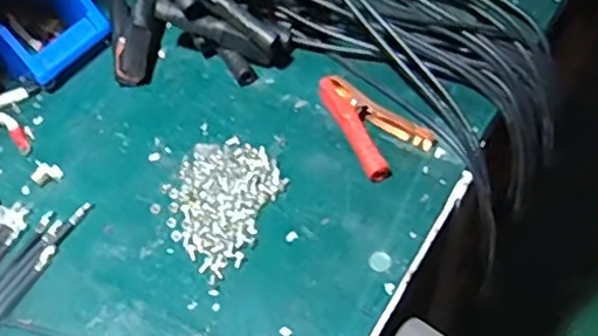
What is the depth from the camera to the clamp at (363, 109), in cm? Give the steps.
Edge pixels: (327, 75), (389, 177)
Physical size across the line of sight ≈ 13.0 cm
Size in the image = √((389 − 327)² + (177 − 75)²) = 119 px
Focal length ≈ 670 px
Distance from the camera = focal length × physical size ÷ size in the image = 670 × 13.0 ÷ 119 = 73.2 cm
